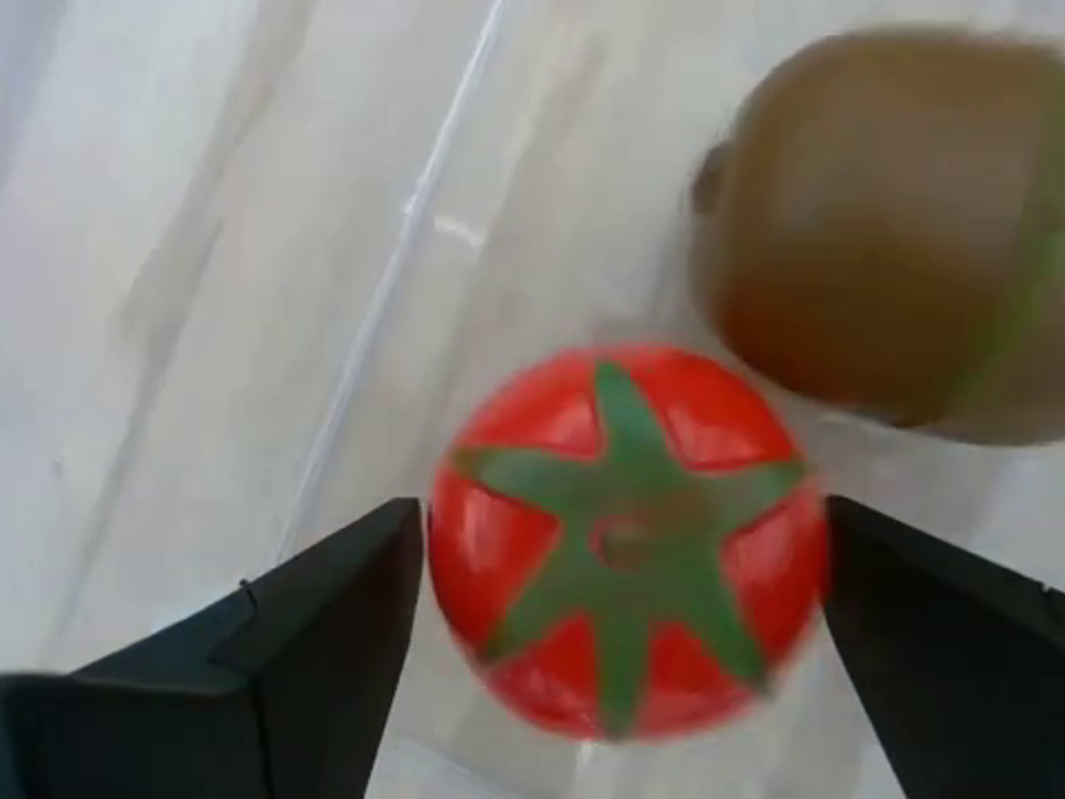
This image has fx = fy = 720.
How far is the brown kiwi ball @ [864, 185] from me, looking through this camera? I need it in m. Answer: Maybe 0.077m.
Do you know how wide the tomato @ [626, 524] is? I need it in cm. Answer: Looks like 4.9cm.
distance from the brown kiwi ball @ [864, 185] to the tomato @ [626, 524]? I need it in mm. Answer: My estimate is 45mm.
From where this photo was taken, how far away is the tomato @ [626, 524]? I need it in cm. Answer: Roughly 8.3cm.
